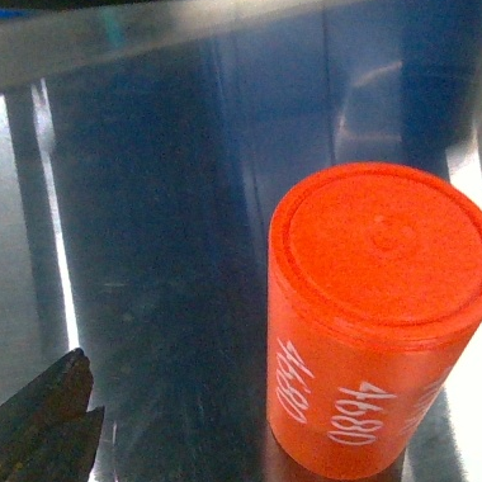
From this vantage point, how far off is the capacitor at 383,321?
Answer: 3.6 in from the camera.
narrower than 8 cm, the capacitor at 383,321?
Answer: yes
